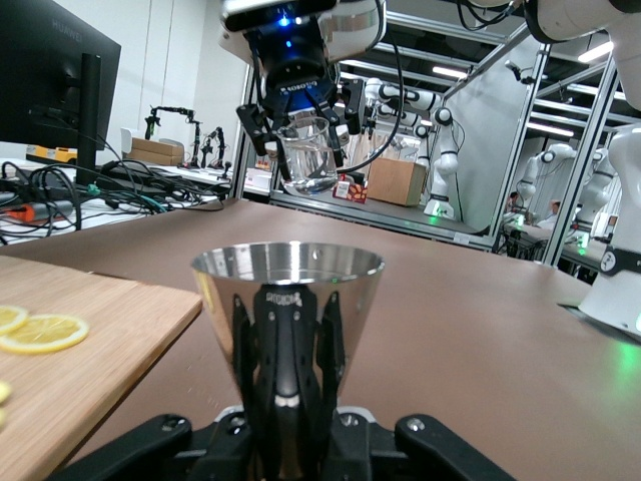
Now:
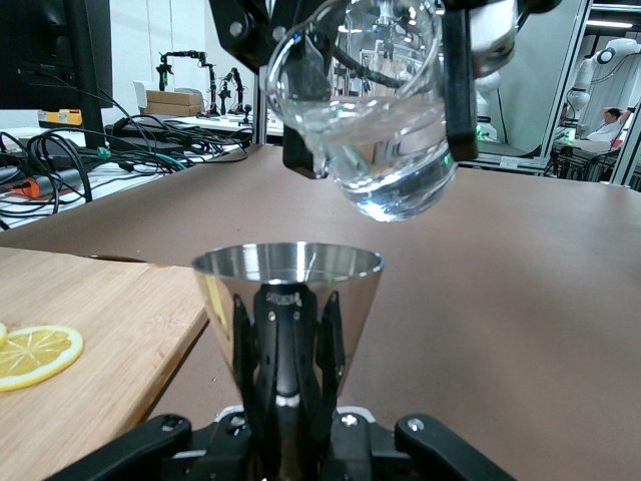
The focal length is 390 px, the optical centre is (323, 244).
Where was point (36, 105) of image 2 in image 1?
[37, 141]
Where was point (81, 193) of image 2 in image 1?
[72, 222]
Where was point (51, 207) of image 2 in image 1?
[44, 231]
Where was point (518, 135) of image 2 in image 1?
[472, 215]
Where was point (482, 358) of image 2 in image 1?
[401, 375]
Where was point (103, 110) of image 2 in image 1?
[97, 152]
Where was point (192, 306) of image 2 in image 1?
[174, 314]
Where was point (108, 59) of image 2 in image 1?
[109, 109]
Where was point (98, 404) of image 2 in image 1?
[102, 369]
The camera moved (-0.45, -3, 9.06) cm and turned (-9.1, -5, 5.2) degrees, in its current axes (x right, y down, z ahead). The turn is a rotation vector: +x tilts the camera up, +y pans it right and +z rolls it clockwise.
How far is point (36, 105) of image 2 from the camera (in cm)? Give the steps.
In image 1: (37, 141)
Lens distortion: small
Corrected for the turn = (37, 141) rotated by (9.1, 5, -5.2) degrees = (63, 105)
Disparity in x = 63 - 36 = 27 px
Pixels from centre = 63 - 323 = -260 px
Depth = (focal length * move right - pixels from centre * move ahead) / disparity = (390 * (-0.45) - (-260) * 9.06) / 27 = (-175.5 - (-2355.6)) / 27 = 2180.1 / 27 = 80.7 cm
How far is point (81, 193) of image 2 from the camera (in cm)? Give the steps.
In image 1: (72, 222)
Lens distortion: small
Corrected for the turn = (72, 222) rotated by (9.1, 5, -5.2) degrees = (110, 182)
Disparity in x = 110 - 81 = 29 px
Pixels from centre = 110 - 323 = -213 px
Depth = (focal length * move right - pixels from centre * move ahead) / disparity = (390 * (-0.45) - (-213) * 9.06) / 29 = (-175.5 - (-1929.78)) / 29 = 1754.28 / 29 = 60.5 cm
